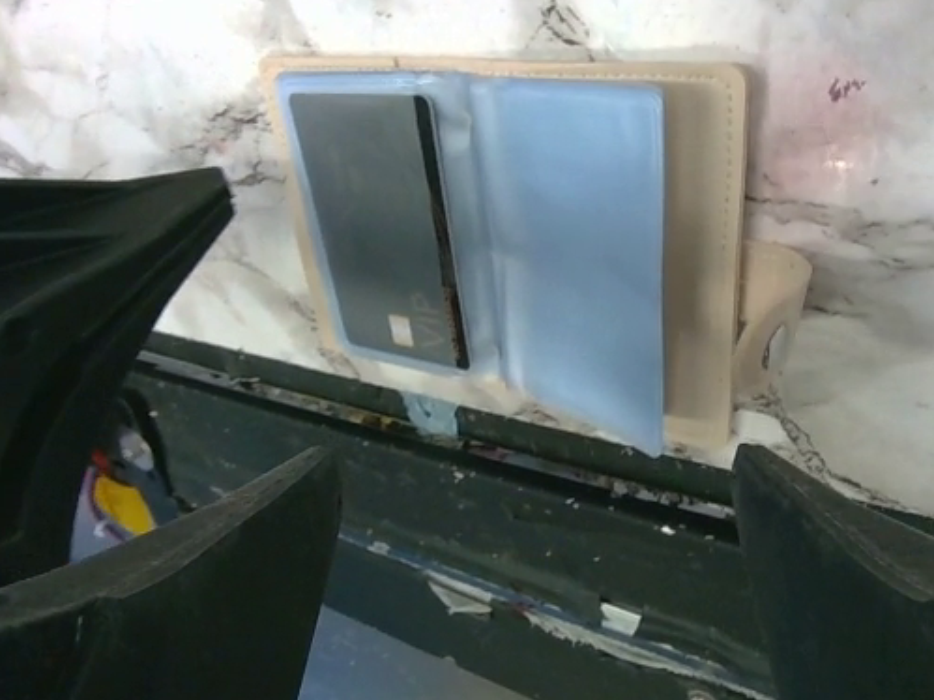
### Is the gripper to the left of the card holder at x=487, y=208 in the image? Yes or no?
no

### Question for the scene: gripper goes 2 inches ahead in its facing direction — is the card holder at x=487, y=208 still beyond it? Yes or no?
yes

